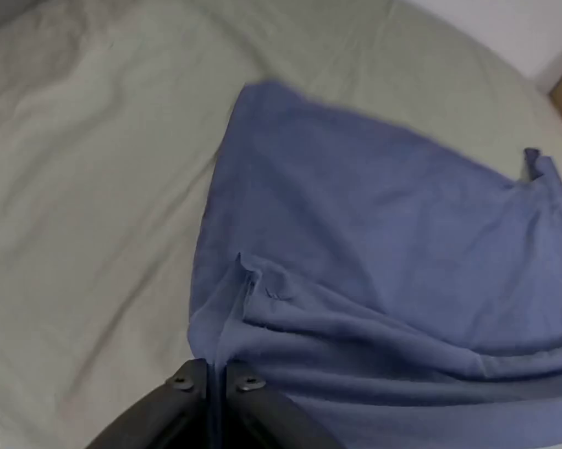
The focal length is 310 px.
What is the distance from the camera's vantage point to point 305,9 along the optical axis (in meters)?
0.476

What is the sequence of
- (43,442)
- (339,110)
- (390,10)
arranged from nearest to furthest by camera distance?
(43,442), (339,110), (390,10)

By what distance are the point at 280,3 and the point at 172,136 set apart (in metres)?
0.403

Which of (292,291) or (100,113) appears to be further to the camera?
(100,113)

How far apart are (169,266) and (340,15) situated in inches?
22.21

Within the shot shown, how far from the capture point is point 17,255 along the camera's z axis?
15.5 centimetres

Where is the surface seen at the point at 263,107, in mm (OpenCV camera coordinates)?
(-14, -111, 286)

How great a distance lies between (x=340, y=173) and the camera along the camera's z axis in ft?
0.873

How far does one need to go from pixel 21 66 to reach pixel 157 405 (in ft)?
1.292

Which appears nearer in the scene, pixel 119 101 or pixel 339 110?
pixel 119 101

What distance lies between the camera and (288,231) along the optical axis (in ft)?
0.729

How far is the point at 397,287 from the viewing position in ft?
0.728

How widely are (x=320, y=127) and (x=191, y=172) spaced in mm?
135

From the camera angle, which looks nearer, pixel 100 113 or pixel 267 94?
pixel 100 113

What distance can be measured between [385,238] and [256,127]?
0.145 m

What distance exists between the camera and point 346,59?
398 mm

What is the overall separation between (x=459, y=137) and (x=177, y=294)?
1.333 ft

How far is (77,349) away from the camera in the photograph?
0.143 m

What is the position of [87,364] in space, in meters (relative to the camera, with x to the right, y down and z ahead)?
(-0.106, 0.081, 0.140)

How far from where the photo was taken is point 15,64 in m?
0.243

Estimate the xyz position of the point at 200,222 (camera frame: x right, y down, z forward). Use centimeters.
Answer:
(-5.4, -0.1, 20.8)

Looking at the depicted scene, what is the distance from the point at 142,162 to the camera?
8.66 inches

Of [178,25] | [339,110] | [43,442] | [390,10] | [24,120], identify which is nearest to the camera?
[43,442]
